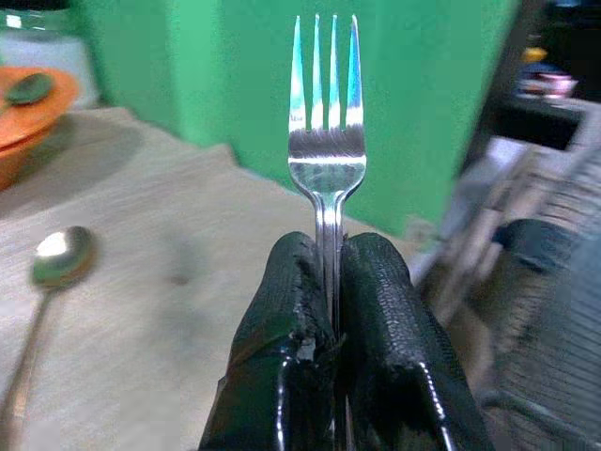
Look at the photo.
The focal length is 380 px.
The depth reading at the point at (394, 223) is thirty-one centimetres.
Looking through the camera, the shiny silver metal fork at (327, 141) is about twelve centimetres away.
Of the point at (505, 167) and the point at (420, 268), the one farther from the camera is the point at (505, 167).
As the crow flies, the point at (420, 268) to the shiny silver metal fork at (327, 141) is twenty centimetres.
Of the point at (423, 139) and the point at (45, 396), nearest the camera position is the point at (45, 396).
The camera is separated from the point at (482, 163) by forty-nine centimetres.
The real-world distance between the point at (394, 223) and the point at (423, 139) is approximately seven centimetres.
